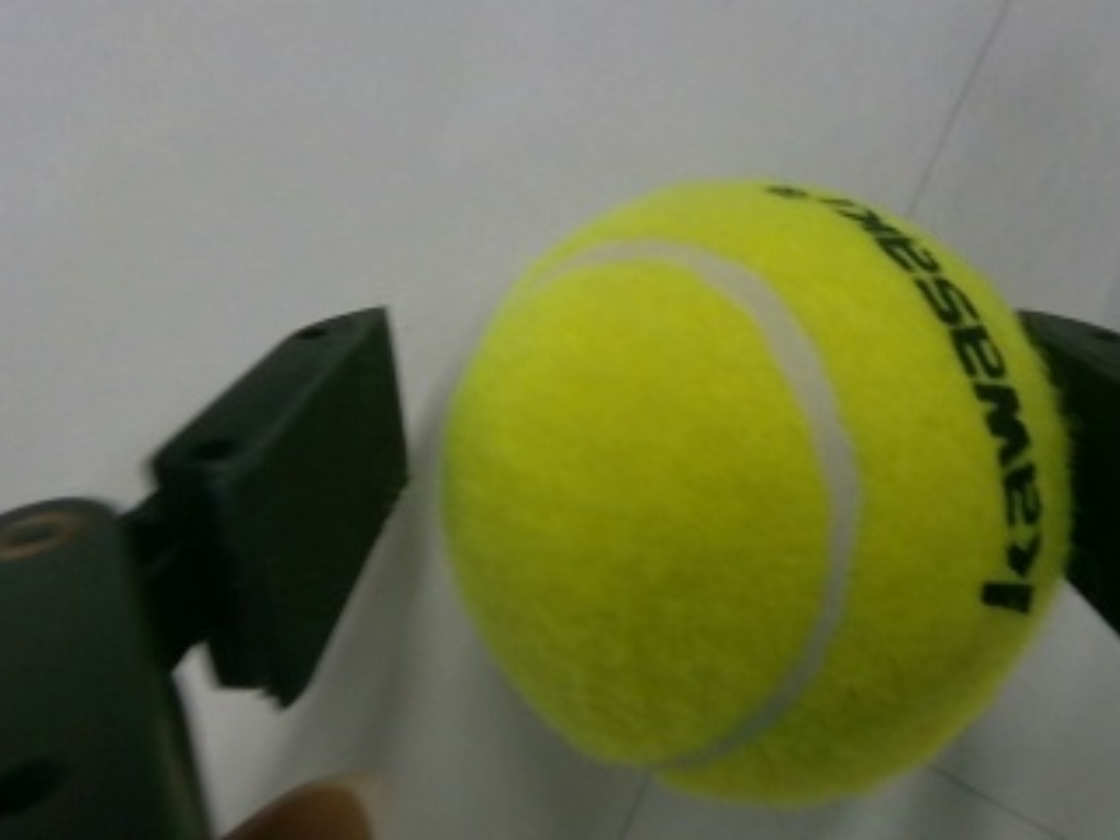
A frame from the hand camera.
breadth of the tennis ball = 5.2 centimetres.
